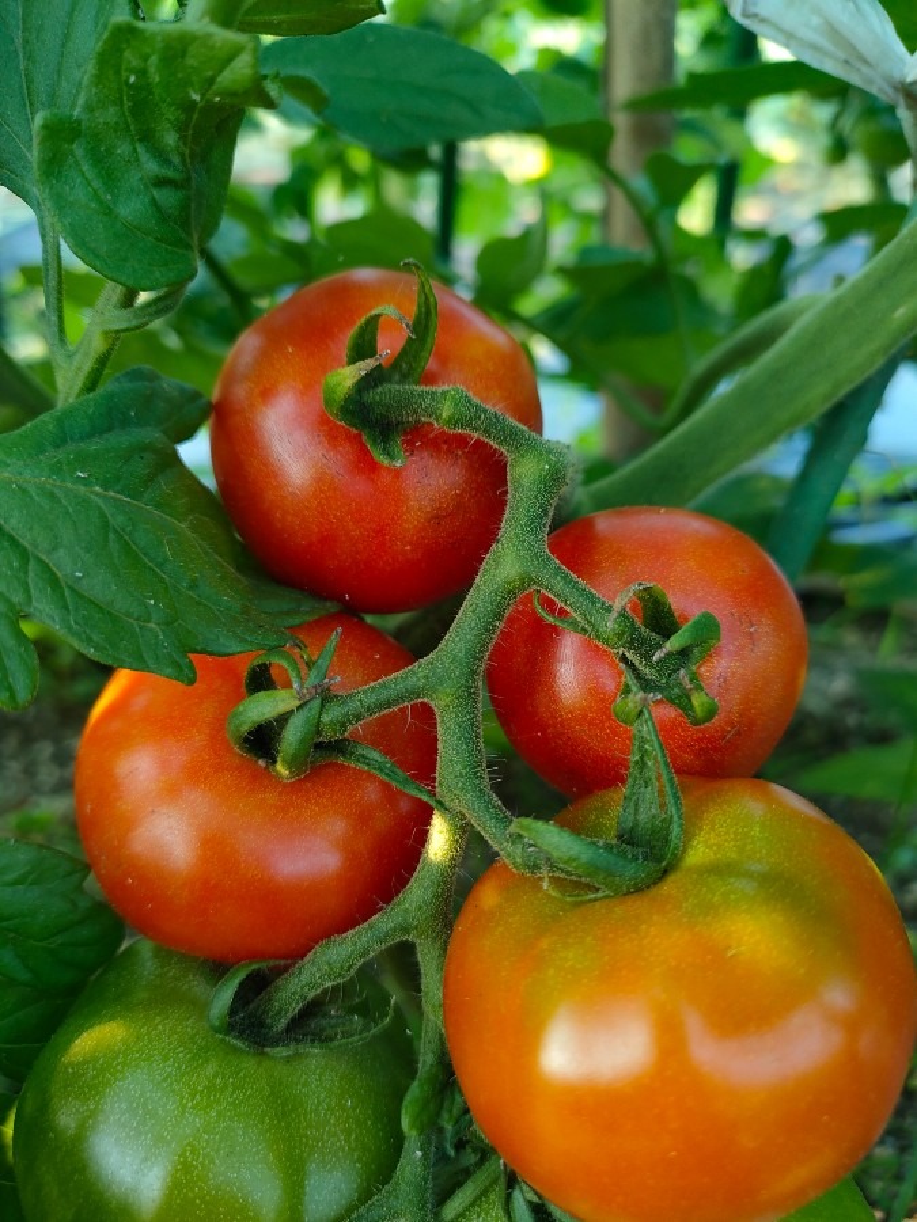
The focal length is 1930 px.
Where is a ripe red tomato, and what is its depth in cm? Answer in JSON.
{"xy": [241, 816], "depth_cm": 34.5}
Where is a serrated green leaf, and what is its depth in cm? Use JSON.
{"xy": [405, 86], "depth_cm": 45.4}
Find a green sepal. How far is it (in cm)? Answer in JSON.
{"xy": [379, 375], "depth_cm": 35.1}
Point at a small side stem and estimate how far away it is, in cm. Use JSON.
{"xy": [53, 295], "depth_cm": 37.0}
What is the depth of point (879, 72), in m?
0.394
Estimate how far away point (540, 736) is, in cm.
36.0
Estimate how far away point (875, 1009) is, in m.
0.301
